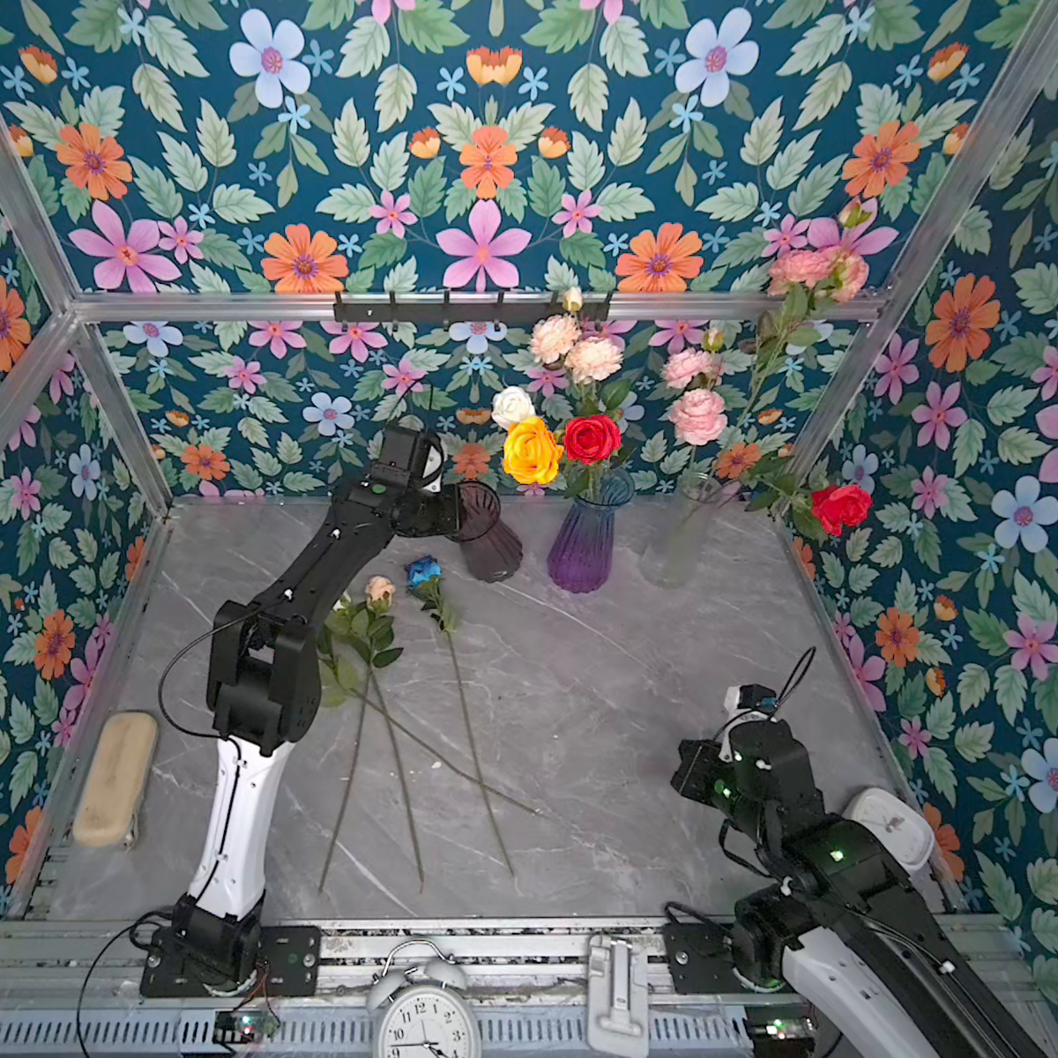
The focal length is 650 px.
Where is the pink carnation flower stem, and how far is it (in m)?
(698, 409), 0.874 m
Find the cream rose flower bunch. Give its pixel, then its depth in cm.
(562, 339), 88.0 cm
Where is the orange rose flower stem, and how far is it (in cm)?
(532, 453), 70.0 cm
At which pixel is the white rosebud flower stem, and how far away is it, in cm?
(510, 404), 74.5 cm
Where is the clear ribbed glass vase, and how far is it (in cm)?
(686, 537), 102.7 cm
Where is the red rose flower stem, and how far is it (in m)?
(823, 513), 0.716 m
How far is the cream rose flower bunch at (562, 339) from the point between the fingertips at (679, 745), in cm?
55.7
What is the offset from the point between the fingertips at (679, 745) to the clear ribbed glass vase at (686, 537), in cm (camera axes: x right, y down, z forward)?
8.7, -27.3, 20.3
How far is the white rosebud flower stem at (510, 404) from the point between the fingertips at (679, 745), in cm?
47.9
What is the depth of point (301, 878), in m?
0.818
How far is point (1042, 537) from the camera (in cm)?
72.9
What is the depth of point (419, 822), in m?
0.857
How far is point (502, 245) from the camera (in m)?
0.885
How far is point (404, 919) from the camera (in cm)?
78.1
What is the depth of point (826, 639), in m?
1.081
